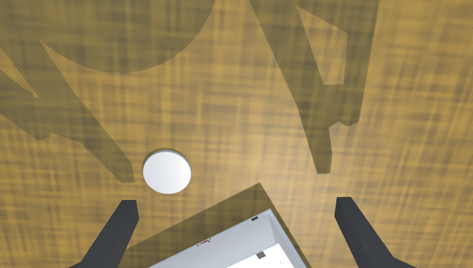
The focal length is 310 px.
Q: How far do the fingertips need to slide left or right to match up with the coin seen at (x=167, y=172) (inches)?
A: left 1.3 in
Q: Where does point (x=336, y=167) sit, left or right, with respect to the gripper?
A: right
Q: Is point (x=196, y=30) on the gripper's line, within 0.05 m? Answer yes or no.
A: no
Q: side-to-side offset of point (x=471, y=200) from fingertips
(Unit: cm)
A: right 11.9 cm
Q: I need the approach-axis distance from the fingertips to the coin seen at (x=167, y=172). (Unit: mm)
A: 14 mm
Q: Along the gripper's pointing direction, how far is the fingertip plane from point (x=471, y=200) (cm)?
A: 2.1 cm
